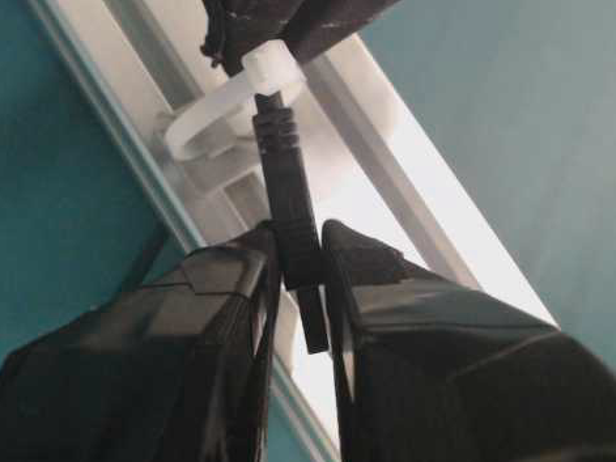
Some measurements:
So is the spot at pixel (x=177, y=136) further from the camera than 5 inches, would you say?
Yes
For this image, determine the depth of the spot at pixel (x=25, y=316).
7.2 inches
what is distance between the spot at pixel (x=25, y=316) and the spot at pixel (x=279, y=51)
3.2 inches
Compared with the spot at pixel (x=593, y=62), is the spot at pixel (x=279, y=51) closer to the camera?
Yes
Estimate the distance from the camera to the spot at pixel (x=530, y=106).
8.6 inches
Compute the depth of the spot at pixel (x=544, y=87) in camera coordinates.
8.7 inches
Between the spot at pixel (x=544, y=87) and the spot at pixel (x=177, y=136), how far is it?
4.4 inches
